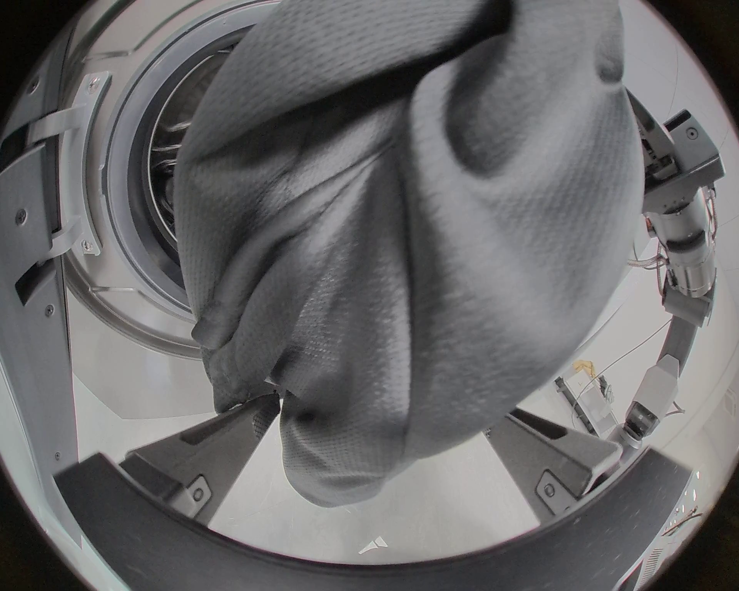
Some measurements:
Please tell me the depth of the spot at pixel 266,463 as seen from the camera.
[A] 16.7 cm [B] 56.6 cm [C] 30.7 cm
C
